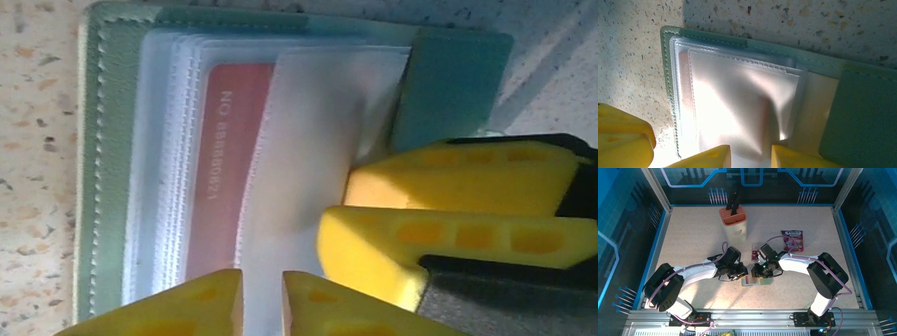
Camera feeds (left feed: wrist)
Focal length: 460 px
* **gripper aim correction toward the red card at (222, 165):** Left by 0.4 in, up by 0.6 in.
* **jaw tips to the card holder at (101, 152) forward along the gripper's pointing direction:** 0.5 in.
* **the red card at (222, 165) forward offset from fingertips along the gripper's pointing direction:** 0.9 in.
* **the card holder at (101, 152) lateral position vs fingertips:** Left by 1.3 in.
